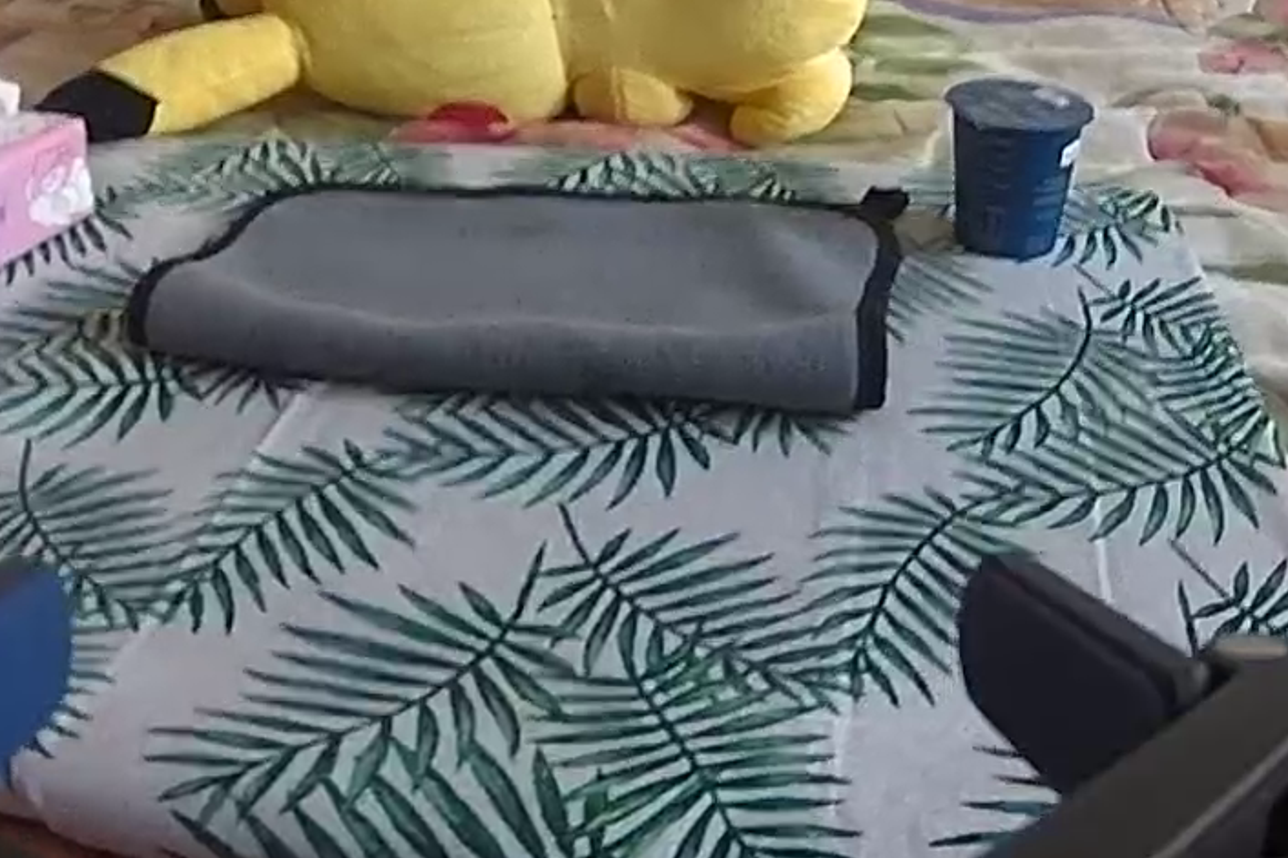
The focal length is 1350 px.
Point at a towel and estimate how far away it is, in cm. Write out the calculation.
Location: (515, 305)
Edges: (130, 296), (889, 306)
Size in the image = sqrt((889 - 130)**2 + (306 - 296)**2) = 759 px
True size ~ 28.8 cm
Depth = focal length * true size / size in the image = 1350 * 28.8 / 759 = 51.2 cm
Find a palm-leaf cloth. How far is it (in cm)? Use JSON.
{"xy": [440, 581], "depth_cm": 38.5}
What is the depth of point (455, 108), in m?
0.781
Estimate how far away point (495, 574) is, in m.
0.386
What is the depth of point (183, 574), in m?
0.390
